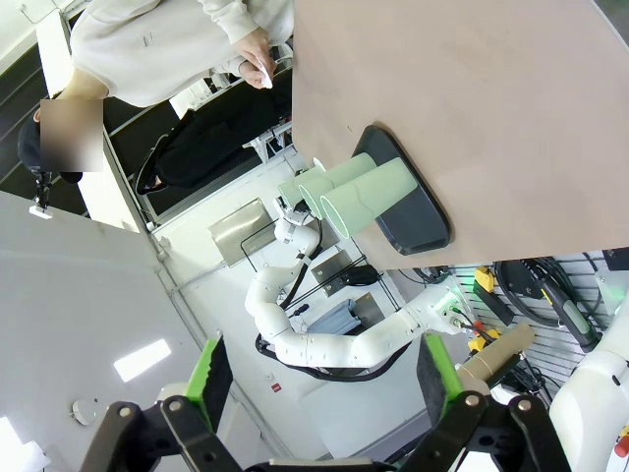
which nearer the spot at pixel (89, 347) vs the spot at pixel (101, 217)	The spot at pixel (89, 347)
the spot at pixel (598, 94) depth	0.20 m
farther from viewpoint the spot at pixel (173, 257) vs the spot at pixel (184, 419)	The spot at pixel (173, 257)
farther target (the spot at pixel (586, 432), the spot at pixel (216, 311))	The spot at pixel (216, 311)
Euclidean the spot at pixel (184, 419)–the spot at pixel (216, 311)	4.52 m
